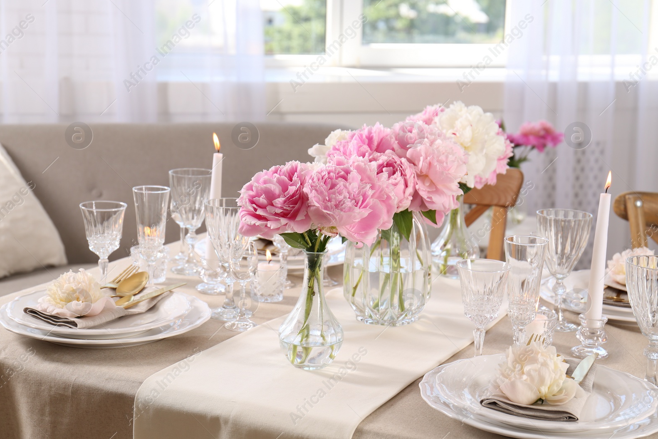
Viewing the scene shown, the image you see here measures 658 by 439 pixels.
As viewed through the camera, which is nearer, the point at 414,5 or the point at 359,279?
the point at 359,279

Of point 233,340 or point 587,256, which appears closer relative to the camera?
point 233,340

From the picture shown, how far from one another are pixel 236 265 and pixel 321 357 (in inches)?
9.6

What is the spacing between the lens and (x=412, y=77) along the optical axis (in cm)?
335

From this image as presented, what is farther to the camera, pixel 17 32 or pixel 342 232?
pixel 17 32

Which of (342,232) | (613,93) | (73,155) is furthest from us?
(613,93)

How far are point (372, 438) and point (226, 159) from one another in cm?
187

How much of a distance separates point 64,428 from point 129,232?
1.51m

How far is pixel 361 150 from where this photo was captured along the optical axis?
100cm

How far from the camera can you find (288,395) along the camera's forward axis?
2.77 ft

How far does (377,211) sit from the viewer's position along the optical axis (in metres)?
0.86

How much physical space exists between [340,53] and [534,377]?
293 centimetres

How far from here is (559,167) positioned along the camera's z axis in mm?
3315

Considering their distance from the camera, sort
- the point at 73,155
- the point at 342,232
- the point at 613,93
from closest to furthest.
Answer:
the point at 342,232 < the point at 73,155 < the point at 613,93

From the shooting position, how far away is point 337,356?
0.99m

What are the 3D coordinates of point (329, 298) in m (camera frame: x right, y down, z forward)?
(0.00, 0.16, 1.29)

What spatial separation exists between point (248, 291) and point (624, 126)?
280 centimetres

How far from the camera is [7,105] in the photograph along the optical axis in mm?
2680

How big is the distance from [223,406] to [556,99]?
2892mm

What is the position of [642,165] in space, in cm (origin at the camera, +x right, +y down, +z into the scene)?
(165, -28, 336)

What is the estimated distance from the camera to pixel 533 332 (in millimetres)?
998

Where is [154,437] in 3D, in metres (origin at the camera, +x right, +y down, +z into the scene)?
(-0.23, 0.29, 0.86)

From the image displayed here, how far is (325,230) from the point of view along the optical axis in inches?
33.7
